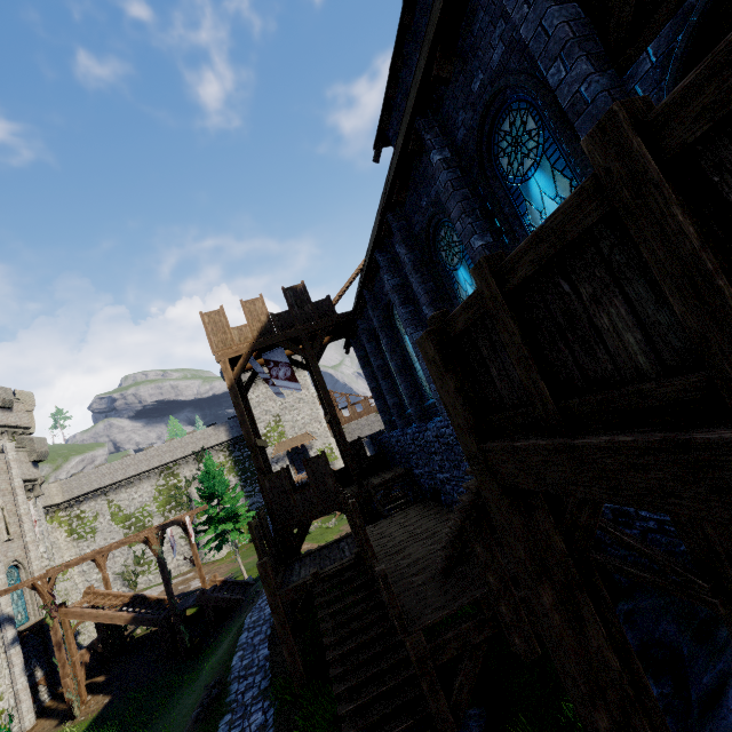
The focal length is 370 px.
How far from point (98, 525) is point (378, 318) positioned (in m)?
51.6

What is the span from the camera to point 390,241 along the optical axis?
1177 cm

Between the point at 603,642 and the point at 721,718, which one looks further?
the point at 721,718

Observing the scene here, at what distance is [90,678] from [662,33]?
36.9 m

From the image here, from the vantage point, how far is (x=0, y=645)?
21.2 meters

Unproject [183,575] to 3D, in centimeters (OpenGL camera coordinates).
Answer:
(-2137, -2459, -4288)

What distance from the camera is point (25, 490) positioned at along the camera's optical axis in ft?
87.7

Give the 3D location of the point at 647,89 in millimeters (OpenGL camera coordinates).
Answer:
(2928, 2868, -3801)

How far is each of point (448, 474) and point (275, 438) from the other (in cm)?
4028

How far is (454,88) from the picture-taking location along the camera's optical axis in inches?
261

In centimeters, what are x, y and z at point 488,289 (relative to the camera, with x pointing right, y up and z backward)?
(75, 46, -223)

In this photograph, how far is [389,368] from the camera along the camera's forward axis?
16922 mm

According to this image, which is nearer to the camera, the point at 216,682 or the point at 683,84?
the point at 683,84

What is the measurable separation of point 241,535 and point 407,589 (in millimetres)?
26810

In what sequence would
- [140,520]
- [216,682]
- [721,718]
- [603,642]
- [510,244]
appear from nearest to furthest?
[603,642]
[721,718]
[510,244]
[216,682]
[140,520]

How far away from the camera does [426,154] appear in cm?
743

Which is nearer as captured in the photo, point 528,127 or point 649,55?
point 649,55

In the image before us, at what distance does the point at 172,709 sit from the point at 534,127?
24170 millimetres

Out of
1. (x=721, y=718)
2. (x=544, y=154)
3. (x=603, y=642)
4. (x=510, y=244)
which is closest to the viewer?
(x=603, y=642)

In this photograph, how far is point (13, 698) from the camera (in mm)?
20844

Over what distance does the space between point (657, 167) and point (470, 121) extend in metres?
6.58

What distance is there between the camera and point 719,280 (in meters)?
1.12

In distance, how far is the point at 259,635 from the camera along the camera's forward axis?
14773mm
